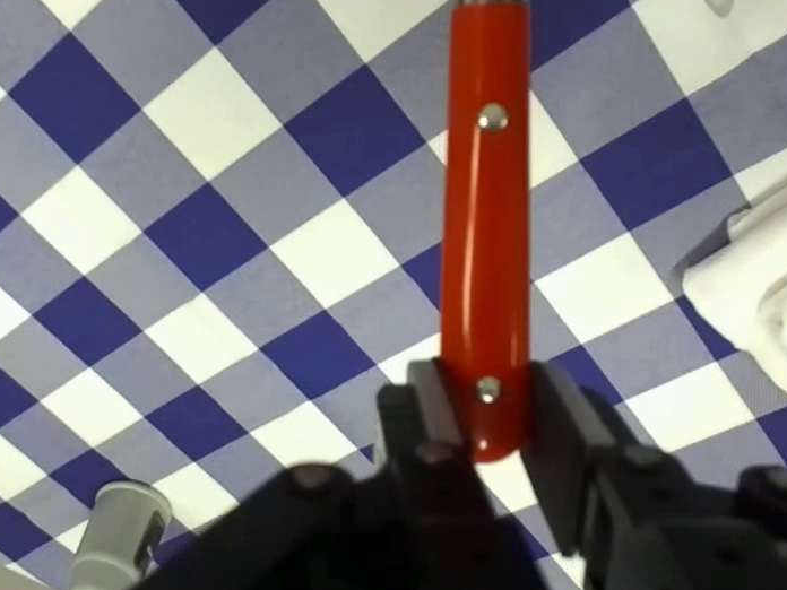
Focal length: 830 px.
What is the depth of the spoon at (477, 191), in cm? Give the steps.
Actual size ≈ 1.6 cm
Endpoints: (444, 191), (529, 191)
Size in pixels = 529 - 444 = 85 px
Distance = focal length · actual size / size in pixels = 830 · 1.6 / 85 = 15.6 cm
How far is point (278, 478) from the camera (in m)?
0.121
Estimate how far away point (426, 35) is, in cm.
30.9
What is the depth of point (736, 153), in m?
0.315
